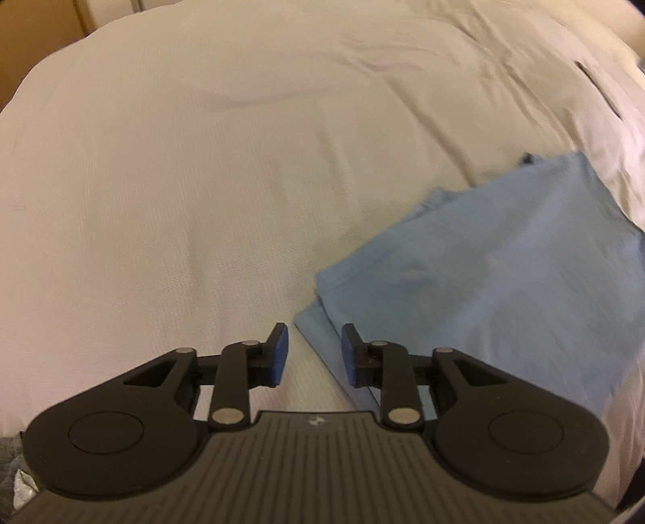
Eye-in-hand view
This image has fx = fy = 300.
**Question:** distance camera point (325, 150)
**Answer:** about 29.1 centimeters

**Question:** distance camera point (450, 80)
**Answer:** about 37.2 centimeters

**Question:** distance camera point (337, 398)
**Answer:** about 19.3 centimeters

